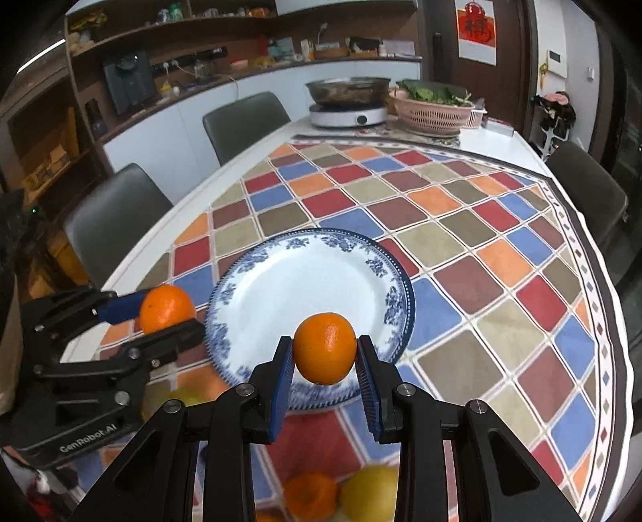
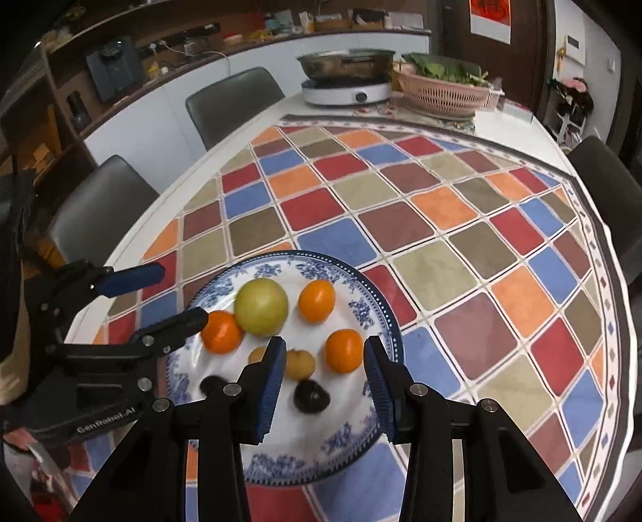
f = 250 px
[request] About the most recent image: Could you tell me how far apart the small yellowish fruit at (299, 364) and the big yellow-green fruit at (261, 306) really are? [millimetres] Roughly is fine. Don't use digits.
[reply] fifty-four millimetres
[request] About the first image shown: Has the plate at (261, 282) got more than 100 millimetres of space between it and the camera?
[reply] yep
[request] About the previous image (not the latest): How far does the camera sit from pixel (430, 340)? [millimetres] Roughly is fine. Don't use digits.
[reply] two hundred thirteen millimetres
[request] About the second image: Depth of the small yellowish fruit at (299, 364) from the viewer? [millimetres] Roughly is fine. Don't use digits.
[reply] one hundred seventy-seven millimetres
